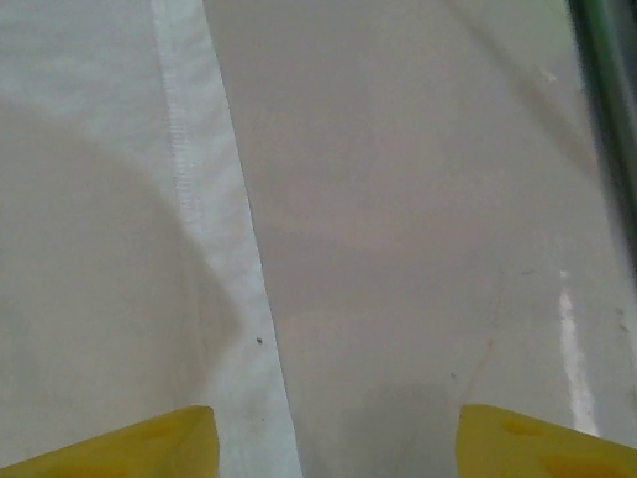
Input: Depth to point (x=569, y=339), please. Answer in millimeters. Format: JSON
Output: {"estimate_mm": 125}
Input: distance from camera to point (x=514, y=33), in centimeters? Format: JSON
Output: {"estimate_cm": 16.3}
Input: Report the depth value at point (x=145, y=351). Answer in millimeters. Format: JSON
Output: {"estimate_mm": 139}
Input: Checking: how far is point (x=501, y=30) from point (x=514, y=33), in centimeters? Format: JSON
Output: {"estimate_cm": 0.4}
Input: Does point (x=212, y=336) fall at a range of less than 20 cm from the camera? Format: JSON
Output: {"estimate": true}
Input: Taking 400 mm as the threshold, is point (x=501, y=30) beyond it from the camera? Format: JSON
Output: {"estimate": false}
